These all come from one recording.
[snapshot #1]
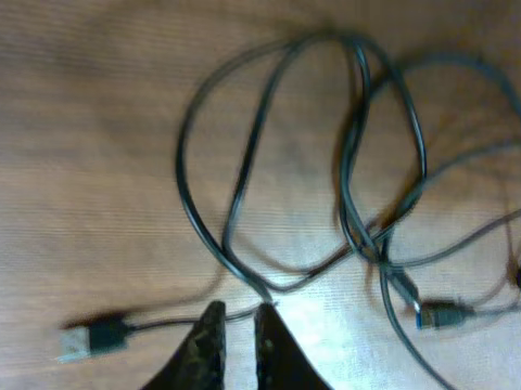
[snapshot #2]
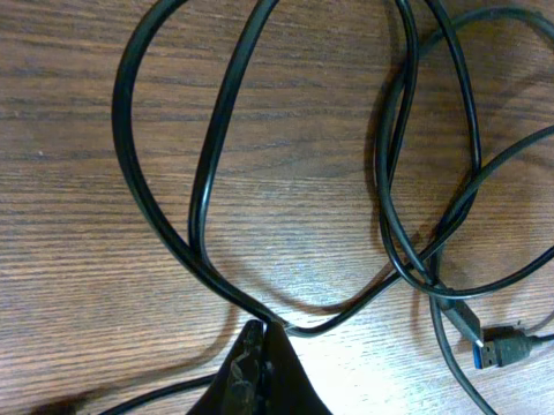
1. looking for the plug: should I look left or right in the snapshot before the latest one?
Left
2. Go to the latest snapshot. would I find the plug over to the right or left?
Right
